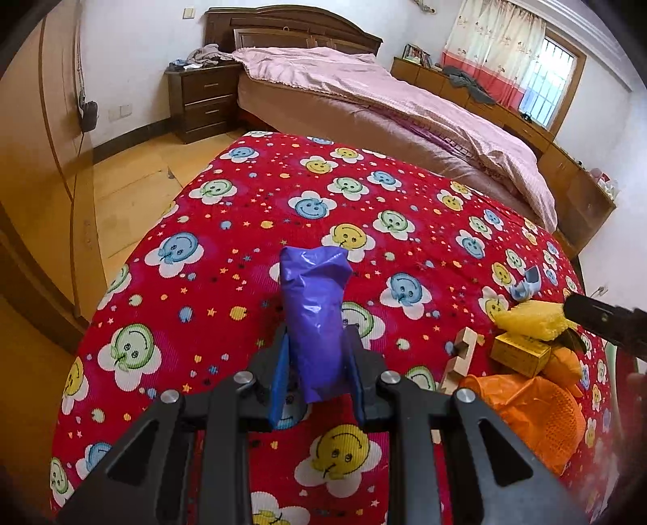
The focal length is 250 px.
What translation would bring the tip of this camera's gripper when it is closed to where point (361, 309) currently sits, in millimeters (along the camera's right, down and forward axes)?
(25, -9, 17)

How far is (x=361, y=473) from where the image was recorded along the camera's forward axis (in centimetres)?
8.9

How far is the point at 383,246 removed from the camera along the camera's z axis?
0.189m

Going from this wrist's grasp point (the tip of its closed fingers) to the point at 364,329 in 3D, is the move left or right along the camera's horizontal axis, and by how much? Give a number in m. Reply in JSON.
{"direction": "right", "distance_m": 0.025}

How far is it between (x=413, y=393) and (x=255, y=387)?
0.173 ft

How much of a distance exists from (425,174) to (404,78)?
3.447 m

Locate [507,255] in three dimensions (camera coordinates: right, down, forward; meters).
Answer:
(0.212, -0.014, 0.224)

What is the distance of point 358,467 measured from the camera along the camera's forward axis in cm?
9.1

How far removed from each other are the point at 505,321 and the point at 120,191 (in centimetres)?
152.5

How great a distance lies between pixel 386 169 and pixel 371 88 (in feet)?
3.499

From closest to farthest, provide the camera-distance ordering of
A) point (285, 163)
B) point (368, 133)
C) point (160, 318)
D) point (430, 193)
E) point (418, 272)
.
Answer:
point (160, 318)
point (418, 272)
point (285, 163)
point (430, 193)
point (368, 133)

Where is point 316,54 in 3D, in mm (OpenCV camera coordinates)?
(-31, -1712, 1458)

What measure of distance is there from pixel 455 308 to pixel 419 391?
0.113m

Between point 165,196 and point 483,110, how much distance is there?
10.732ft

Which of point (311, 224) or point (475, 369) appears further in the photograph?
point (311, 224)

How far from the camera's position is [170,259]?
0.143 meters

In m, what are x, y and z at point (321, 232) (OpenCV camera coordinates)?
(0.000, -0.026, 0.185)

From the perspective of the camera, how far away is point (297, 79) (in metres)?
1.050

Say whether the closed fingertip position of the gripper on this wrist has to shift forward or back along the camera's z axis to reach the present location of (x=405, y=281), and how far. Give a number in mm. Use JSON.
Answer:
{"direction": "forward", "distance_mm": 39}

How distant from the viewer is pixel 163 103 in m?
1.219

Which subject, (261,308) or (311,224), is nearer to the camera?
(261,308)

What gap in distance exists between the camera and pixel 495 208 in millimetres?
290

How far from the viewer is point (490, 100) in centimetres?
193.3

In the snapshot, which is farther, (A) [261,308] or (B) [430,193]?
(B) [430,193]

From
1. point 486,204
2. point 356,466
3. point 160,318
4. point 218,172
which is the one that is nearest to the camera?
point 356,466

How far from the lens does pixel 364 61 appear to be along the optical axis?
1849mm

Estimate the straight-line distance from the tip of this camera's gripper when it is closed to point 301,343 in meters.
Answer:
0.028
